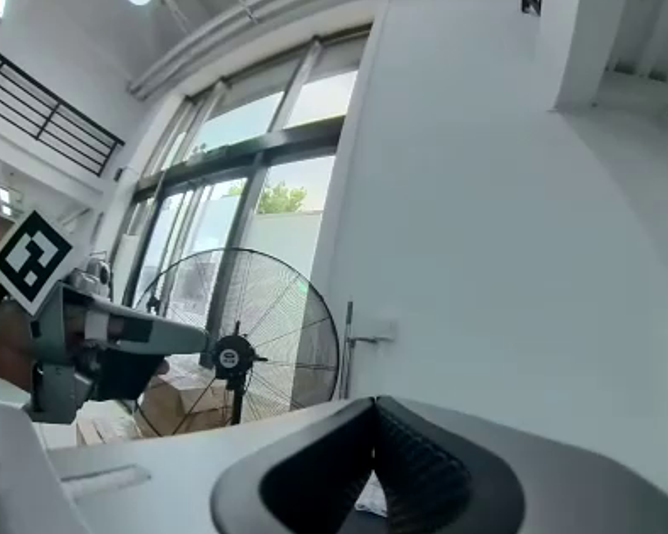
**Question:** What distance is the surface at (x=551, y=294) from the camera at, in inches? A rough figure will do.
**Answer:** Around 28 in.

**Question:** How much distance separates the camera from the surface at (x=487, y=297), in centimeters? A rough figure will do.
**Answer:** Around 83 cm.

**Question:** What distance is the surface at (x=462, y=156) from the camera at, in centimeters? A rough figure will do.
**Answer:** Around 103 cm.

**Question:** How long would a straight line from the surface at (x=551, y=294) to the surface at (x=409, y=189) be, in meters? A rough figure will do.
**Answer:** Around 0.74 m.

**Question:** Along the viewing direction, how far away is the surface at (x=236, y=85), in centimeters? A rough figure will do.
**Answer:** Around 310 cm.

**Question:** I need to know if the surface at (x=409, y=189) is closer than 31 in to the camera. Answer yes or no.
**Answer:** No.

